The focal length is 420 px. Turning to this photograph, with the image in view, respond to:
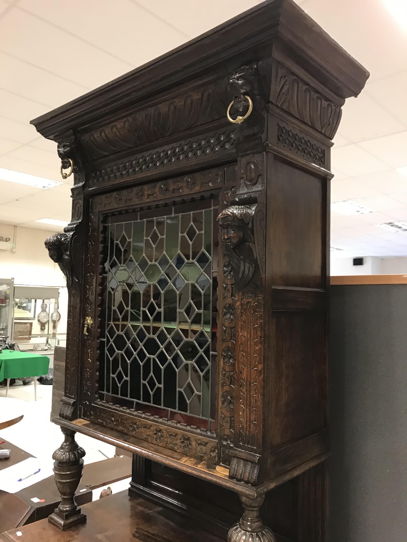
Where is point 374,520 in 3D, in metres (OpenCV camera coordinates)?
(0.49, 0.71, 1.19)

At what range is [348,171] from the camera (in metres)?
4.47

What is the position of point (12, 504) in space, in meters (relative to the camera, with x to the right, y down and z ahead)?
(-0.90, 1.11, 1.97)

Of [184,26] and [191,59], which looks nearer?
[191,59]

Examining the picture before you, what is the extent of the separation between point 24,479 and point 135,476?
1.08m

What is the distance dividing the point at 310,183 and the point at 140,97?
21.1 inches

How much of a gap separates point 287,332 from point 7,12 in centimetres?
211

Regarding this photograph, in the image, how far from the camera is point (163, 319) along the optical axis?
4.01 ft

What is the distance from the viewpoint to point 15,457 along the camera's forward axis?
261 cm

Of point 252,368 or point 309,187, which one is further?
point 309,187

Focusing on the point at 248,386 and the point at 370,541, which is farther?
the point at 370,541

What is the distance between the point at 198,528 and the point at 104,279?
903mm

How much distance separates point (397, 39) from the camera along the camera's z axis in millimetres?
2207

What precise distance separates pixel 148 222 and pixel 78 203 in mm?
339

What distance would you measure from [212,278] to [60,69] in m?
2.16

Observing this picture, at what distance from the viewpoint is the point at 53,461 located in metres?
3.57

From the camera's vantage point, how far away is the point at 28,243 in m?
8.35

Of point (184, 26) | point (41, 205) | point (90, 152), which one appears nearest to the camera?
point (90, 152)

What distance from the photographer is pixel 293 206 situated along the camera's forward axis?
1072mm

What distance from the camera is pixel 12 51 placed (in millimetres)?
2400

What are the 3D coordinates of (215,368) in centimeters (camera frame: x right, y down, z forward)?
(3, 25, 108)

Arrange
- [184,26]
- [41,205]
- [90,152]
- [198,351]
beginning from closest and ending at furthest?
[198,351] → [90,152] → [184,26] → [41,205]

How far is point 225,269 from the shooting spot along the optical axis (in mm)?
1048
